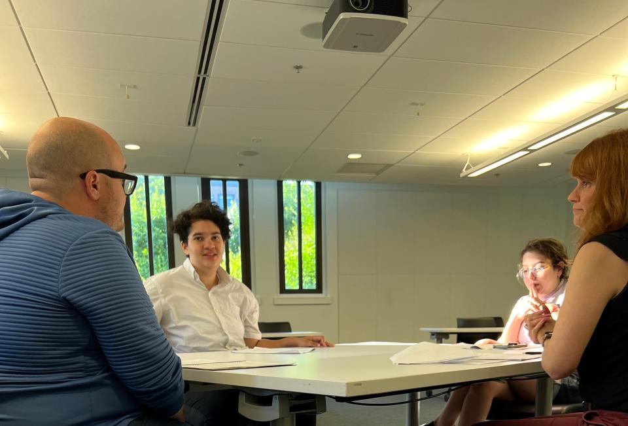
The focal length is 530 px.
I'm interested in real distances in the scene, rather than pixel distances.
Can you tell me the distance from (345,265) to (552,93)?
5374 millimetres

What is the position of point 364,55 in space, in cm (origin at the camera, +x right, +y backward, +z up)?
(37, -379, 114)

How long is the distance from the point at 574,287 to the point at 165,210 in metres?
8.12

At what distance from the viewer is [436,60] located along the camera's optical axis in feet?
12.8

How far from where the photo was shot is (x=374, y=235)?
957 cm

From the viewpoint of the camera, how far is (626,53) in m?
3.87

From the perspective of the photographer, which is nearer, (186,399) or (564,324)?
(564,324)

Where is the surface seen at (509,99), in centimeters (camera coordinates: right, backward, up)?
(180, -482, 104)

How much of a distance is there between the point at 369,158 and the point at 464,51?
340cm

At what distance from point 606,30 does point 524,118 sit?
1.95 metres

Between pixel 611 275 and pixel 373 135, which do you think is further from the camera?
pixel 373 135

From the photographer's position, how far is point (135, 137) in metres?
5.93

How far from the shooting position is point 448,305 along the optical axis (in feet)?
32.0

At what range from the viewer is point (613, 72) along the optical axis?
4.21m

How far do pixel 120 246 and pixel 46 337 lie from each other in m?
0.27

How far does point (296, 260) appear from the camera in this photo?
945 cm

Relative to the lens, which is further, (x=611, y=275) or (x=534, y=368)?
(x=534, y=368)

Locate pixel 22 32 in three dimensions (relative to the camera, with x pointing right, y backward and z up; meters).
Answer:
(-1.88, -3.39, 1.16)

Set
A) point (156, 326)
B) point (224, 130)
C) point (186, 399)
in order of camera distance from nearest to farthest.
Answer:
point (156, 326)
point (186, 399)
point (224, 130)

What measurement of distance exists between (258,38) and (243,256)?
609 cm

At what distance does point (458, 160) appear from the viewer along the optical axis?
7.37m

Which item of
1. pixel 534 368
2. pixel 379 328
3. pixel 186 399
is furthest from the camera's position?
pixel 379 328

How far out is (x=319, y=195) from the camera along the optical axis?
952cm
